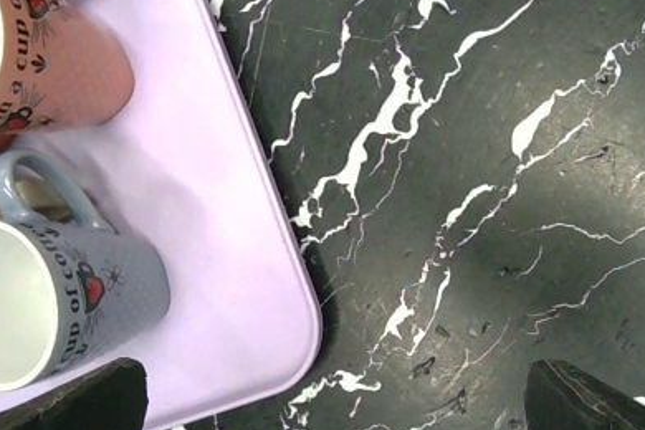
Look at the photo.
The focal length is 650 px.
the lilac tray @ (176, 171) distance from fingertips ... 0.209 meters
